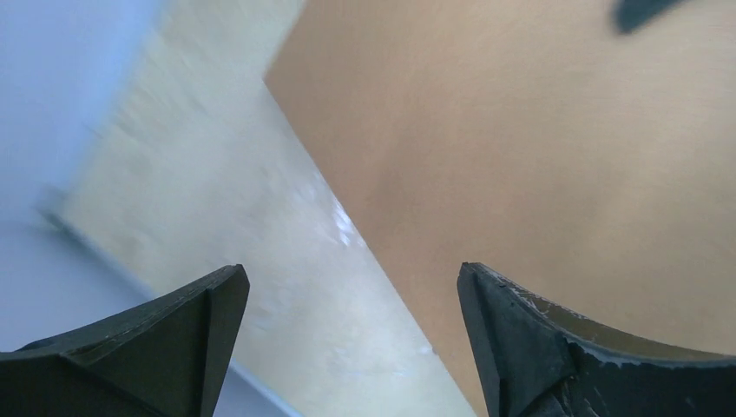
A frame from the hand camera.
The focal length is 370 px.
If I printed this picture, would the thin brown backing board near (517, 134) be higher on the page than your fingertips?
yes
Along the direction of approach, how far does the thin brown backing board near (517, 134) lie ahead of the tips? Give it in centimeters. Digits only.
11.2
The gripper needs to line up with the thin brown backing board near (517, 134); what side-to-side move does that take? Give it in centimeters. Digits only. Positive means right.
+9.9
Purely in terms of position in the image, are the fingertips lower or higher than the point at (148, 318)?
higher
